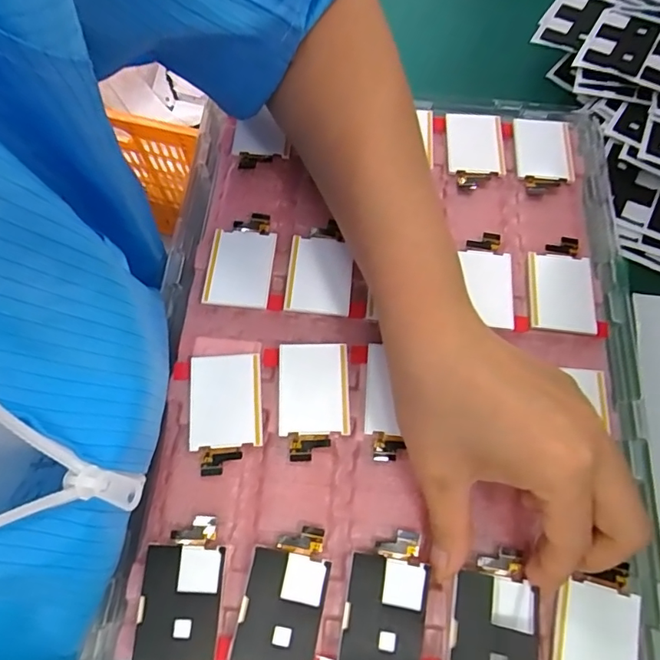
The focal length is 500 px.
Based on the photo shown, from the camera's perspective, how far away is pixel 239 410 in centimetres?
24.8

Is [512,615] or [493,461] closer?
[493,461]

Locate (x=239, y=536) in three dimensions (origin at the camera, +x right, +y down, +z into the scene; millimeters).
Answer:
(-43, 97, 235)

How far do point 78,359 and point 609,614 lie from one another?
0.803ft

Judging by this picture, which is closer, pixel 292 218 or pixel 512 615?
pixel 512 615

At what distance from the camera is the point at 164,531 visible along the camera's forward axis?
0.23m

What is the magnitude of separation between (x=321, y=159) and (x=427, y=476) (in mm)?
154

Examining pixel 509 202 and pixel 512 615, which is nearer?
pixel 512 615

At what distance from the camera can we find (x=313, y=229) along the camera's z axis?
28.8 centimetres

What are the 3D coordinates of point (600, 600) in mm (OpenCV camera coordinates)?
(120, 120, 222)

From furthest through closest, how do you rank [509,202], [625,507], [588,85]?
[588,85], [509,202], [625,507]

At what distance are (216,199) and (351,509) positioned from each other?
19.3 centimetres

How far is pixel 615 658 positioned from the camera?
0.702 ft

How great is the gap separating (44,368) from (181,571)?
0.11m

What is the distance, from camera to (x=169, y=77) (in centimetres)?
117.2

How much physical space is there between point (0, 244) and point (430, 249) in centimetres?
16.1

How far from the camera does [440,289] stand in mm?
220

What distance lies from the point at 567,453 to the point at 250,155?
236mm

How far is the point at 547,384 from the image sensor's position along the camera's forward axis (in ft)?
0.64

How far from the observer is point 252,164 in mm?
300

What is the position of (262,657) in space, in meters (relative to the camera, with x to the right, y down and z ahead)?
(-0.028, 0.138, 0.210)

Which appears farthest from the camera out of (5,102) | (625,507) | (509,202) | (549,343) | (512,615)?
(509,202)

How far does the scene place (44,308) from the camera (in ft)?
0.54
